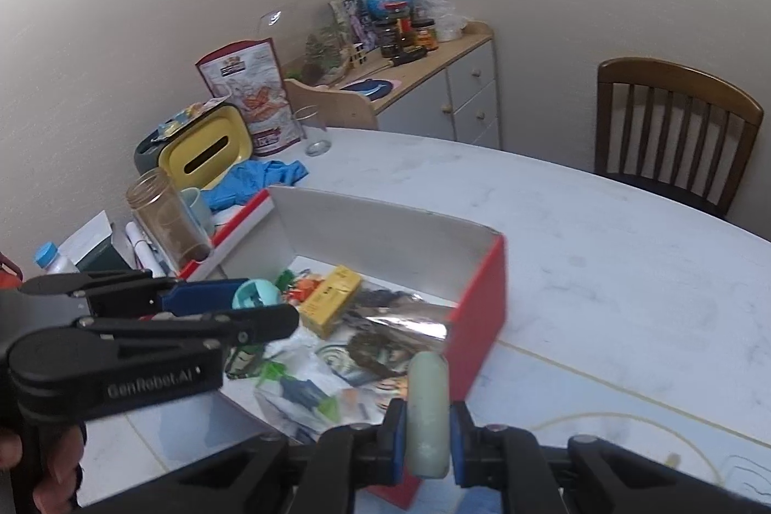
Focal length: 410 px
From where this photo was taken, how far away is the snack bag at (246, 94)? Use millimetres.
605 mm from the camera.

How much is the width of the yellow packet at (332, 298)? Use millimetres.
Something like 39 mm.

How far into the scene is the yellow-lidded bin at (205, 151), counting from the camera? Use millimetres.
I'd estimate 584 mm.

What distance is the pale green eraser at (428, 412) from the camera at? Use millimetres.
The depth is 131 mm.

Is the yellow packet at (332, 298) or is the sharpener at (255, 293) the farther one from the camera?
The more distant is the yellow packet.

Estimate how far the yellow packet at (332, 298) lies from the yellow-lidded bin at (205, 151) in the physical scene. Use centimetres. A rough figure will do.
About 43 cm apart.

